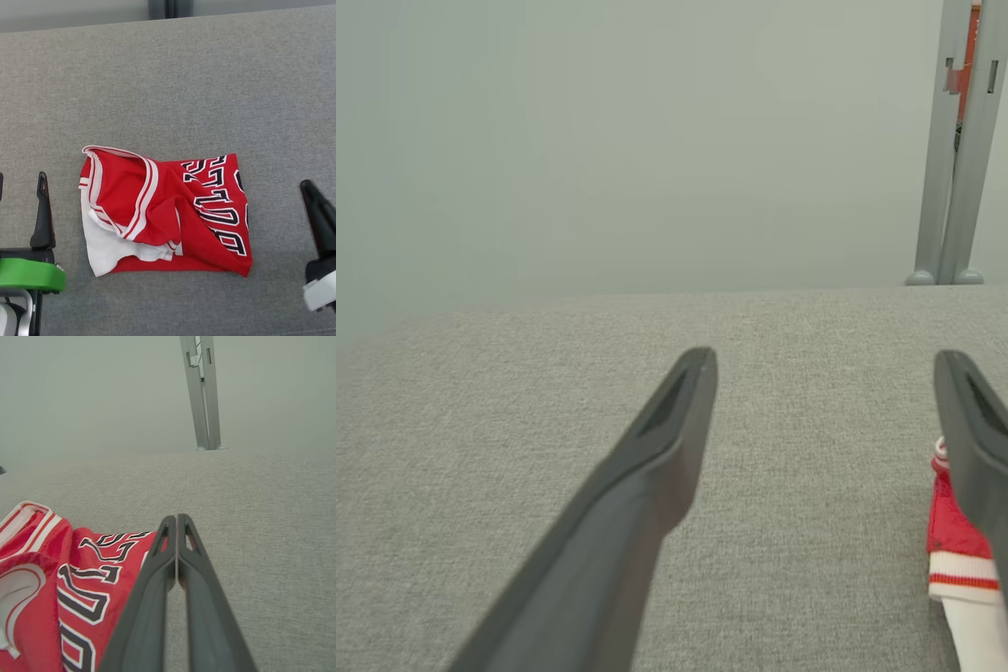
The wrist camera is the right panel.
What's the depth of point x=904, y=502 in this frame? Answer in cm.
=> The depth is 21.6 cm.
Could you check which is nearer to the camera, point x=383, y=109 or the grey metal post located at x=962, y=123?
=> Going with the grey metal post located at x=962, y=123.
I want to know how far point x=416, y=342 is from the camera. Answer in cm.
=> Its depth is about 41.8 cm.
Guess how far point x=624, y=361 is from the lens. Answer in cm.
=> The camera is 34.5 cm from point x=624, y=361.
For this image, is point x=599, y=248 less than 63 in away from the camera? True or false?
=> true
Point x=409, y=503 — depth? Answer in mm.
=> I'd say 275 mm.
